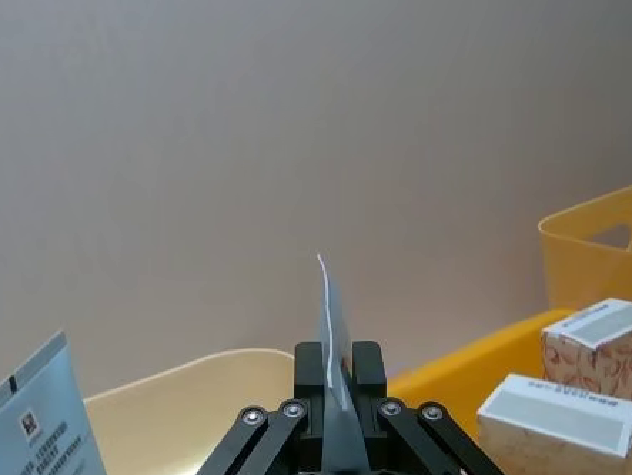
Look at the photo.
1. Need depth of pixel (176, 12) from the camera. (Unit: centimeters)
34.0 cm
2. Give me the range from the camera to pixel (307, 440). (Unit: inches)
6.2 in
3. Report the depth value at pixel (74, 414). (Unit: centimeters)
18.2 cm
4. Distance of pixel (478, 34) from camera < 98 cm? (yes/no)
yes
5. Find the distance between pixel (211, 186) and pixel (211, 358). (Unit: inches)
4.6 in
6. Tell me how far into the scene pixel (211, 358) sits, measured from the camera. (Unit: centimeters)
38.3 cm
